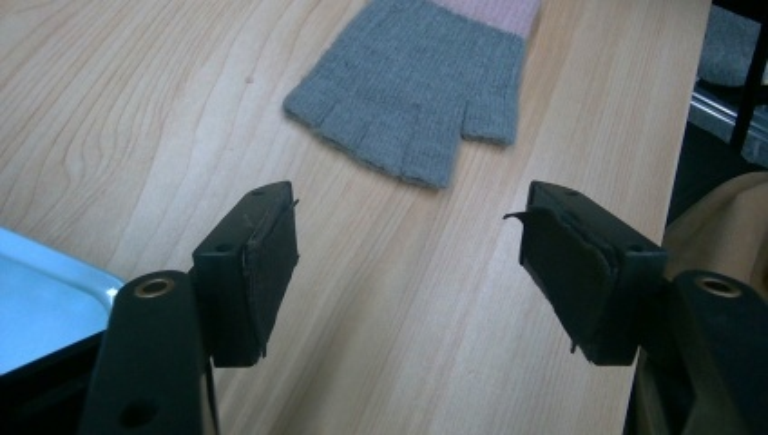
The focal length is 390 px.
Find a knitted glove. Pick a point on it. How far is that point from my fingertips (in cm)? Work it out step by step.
Where the fingertips would meet: at (401, 200), depth ≈ 10.8 cm
Knitted glove: at (408, 86), depth ≈ 21.3 cm
Forward = object depth - fingertip depth = 21.3 - 10.8 = 10.5 cm
Right of the fingertips ≈ 0.8 cm
Down from the fingertips ≈ -6.7 cm
Straight-line distance = sqrt(forward^2 + right^2 + down^2) = sqrt(10.5^2 + 0.8^2 + (-6.7)^2) = 12.5 cm
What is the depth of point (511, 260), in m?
0.19
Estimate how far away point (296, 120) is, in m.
0.20
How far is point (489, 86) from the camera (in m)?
0.22
